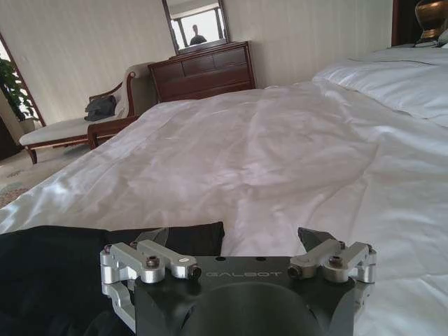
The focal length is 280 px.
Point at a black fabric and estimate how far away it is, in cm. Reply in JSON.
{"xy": [100, 108], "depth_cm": 336.6}
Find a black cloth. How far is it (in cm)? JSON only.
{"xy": [198, 38], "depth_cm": 332.7}
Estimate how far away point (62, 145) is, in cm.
390.9
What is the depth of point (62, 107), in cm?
403.2
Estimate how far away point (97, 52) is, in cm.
361.6
